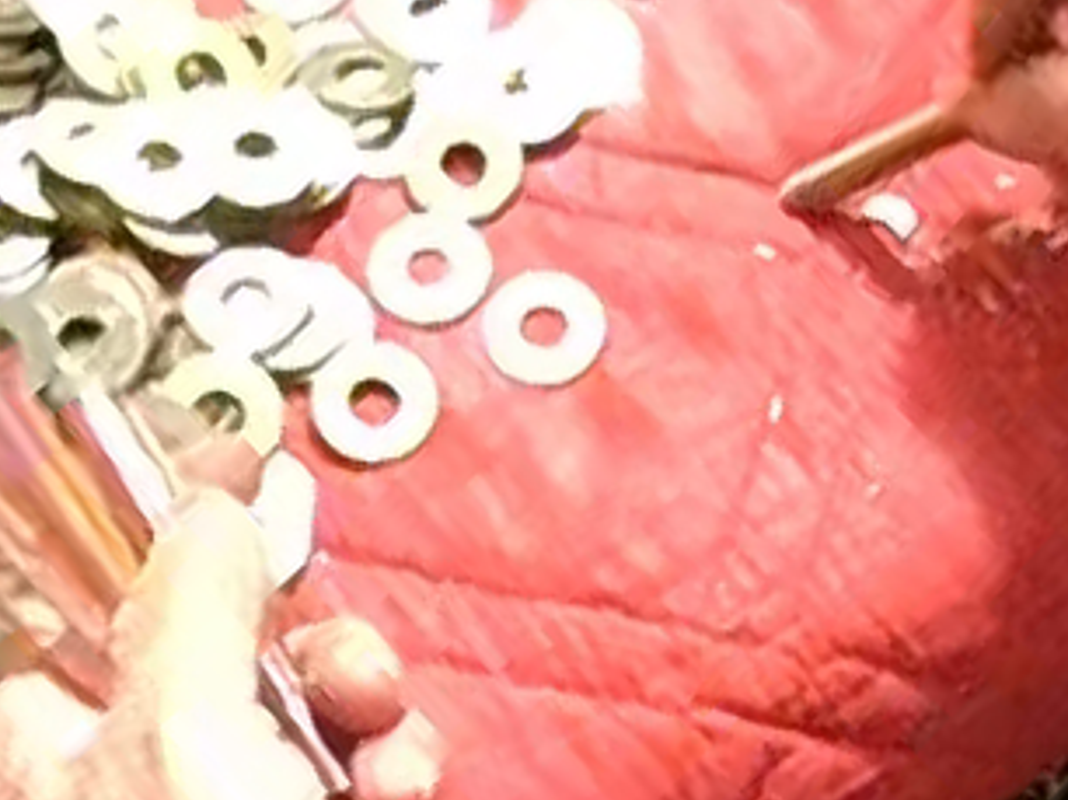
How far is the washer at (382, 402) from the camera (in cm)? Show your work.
Endpoints: (308, 402), (439, 402)
Physical size ≈ 2.6 cm
Size in pixels = 439 - 308 = 131 px
Focal length ≈ 1960 px
Distance from the camera = focal length · physical size / size in pixels = 1960 · 2.6 / 131 = 38.9 cm
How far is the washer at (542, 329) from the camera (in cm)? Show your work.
Endpoints: (479, 329), (607, 329)
Physical size ≈ 2.6 cm
Size in pixels = 607 - 479 = 128 px
Distance from the camera = focal length · physical size / size in pixels = 1960 · 2.6 / 128 = 39.8 cm
